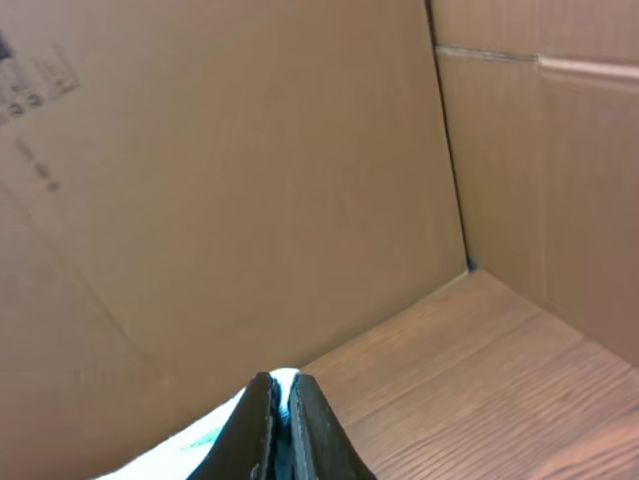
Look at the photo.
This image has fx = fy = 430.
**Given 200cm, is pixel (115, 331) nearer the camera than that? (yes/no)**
Yes

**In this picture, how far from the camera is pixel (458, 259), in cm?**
96.1cm

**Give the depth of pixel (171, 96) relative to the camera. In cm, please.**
56.2cm

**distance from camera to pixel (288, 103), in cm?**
63.9cm

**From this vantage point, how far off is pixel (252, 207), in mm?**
690mm

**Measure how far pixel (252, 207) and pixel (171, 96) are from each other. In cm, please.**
20.9cm

